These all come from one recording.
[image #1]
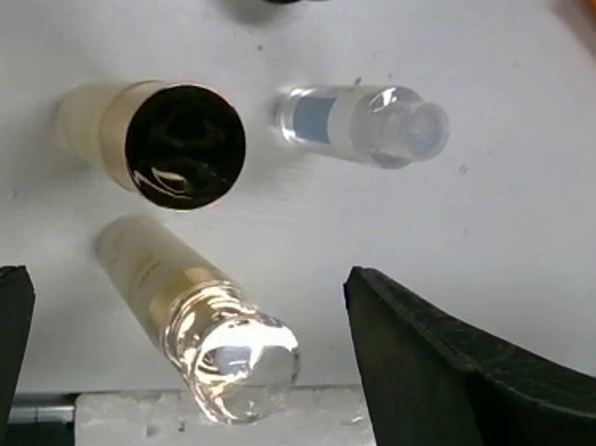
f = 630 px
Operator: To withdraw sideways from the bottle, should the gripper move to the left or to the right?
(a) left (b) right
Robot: (a)
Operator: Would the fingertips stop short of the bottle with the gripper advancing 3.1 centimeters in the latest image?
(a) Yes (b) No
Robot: (b)
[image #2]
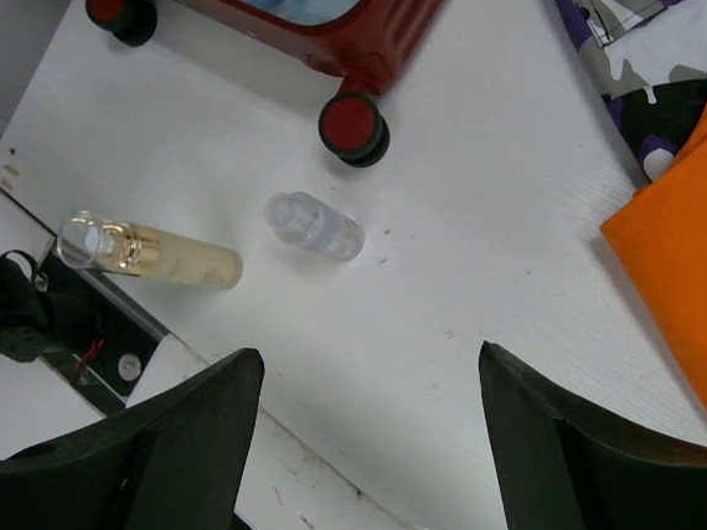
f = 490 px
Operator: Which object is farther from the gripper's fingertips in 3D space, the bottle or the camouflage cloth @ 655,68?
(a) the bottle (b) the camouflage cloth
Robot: (b)
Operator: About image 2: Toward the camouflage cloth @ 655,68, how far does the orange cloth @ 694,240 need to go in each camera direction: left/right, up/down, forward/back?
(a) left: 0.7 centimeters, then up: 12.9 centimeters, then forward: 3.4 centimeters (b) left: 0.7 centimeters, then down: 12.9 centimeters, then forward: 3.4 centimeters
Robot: (a)
